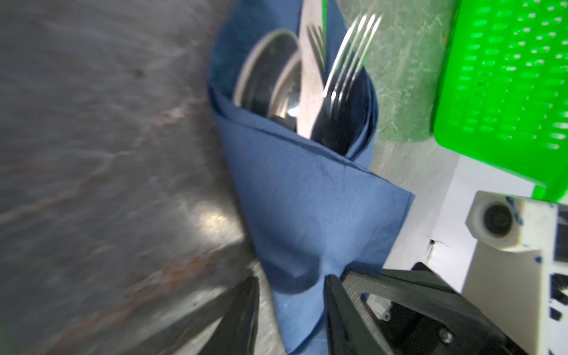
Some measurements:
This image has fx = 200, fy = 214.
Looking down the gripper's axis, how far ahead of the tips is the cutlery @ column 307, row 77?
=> 0.024 meters
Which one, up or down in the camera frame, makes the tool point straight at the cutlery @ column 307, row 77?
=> up
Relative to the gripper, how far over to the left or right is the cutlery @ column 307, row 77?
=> right by 0.009 meters
